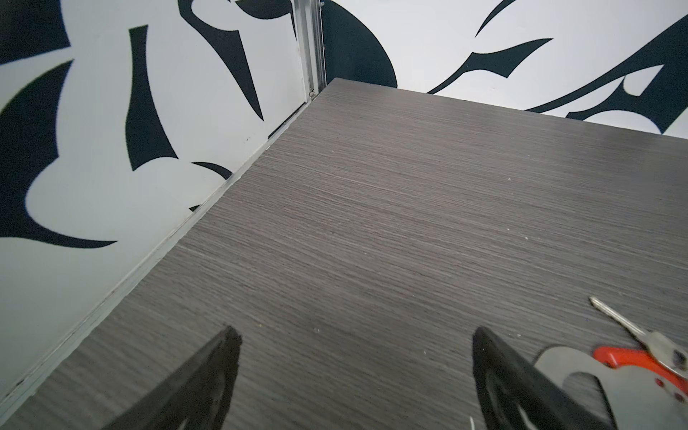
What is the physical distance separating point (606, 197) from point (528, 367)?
0.887 feet

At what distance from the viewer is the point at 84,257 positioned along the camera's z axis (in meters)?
0.209

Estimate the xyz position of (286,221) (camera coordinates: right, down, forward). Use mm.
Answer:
(-62, 14, 225)

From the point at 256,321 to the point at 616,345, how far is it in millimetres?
239

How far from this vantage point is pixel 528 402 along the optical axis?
0.236ft

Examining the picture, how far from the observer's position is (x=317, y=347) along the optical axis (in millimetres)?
156

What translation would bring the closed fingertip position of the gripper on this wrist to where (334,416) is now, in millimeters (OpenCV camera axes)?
(-10, 59, 39)

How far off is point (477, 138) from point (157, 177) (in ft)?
1.230

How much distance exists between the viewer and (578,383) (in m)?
0.143

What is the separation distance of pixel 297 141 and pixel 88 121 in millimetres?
183

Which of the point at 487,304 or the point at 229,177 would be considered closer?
the point at 487,304

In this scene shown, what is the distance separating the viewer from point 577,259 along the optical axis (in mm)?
197

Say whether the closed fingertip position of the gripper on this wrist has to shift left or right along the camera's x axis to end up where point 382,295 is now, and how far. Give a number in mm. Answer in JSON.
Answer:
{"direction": "right", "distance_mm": 23}

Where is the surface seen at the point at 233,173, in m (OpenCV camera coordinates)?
(-0.172, -0.043, 0.344)

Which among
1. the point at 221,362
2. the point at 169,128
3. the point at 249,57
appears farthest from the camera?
the point at 249,57

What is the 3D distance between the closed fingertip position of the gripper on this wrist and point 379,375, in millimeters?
71

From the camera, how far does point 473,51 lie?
361 mm

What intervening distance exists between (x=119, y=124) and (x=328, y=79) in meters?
0.345

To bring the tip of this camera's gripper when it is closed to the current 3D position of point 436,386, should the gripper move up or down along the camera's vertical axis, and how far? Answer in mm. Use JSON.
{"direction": "down", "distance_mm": 49}

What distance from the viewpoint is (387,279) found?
0.186 m

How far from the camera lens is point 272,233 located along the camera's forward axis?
0.710 ft

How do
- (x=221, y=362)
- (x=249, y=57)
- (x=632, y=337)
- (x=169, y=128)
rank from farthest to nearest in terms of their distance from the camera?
(x=249, y=57) → (x=169, y=128) → (x=632, y=337) → (x=221, y=362)

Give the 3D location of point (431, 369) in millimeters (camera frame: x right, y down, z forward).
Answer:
(48, 94, 147)

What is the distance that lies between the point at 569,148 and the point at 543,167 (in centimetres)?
6.3

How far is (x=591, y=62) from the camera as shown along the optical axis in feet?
1.056

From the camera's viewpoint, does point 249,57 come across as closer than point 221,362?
No
